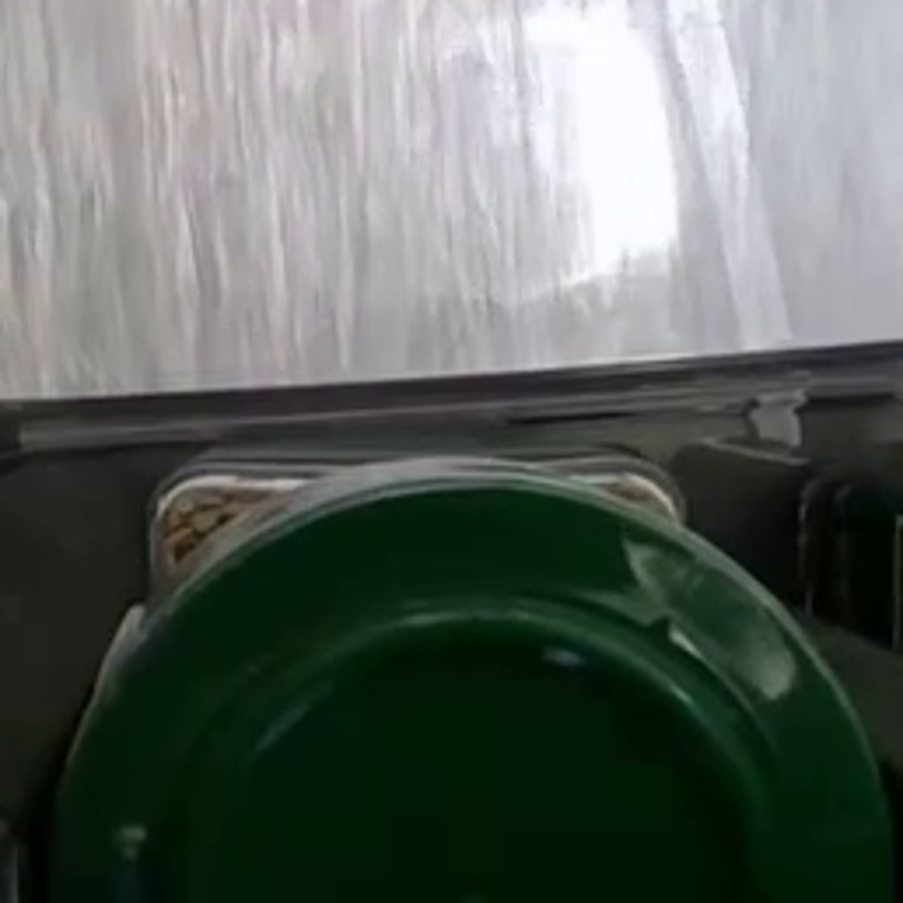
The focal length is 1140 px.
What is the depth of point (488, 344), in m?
0.170
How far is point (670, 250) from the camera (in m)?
0.168
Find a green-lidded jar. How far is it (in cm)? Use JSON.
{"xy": [477, 771], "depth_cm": 6.0}
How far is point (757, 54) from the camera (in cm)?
16.7
